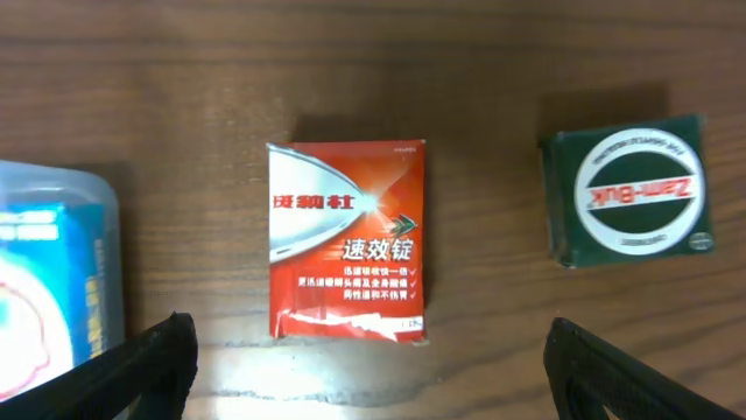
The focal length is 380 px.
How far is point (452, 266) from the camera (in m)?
0.196
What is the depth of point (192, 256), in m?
0.200
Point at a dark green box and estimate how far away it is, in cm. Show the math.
Location: (625, 180)
Edges: (620, 126), (634, 260)
Size in pixels = √((634 - 620)² + (260 - 126)²) = 135 px
Actual size ≈ 6.0 cm
Depth = focal length · actual size / size in pixels = 380 · 6.0 / 135 = 16.9 cm
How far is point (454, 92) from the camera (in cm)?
19.4
